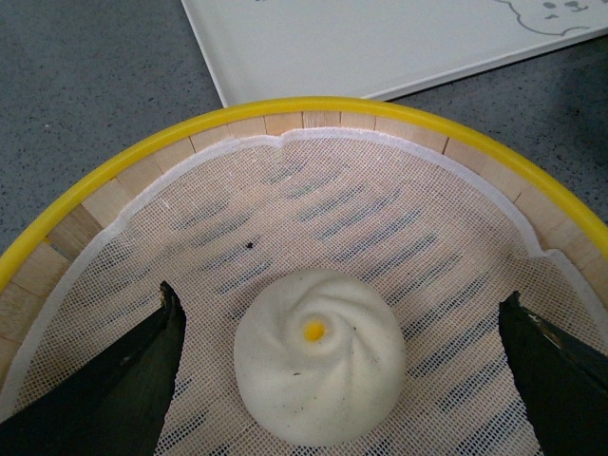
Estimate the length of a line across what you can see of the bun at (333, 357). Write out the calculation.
Real span ≈ 5.5 cm
Edge pixels: (234, 357), (406, 357)
Apparent span = 406 - 234 = 172 px
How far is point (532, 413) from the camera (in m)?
0.086
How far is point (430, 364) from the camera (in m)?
0.138
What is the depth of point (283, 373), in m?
0.109
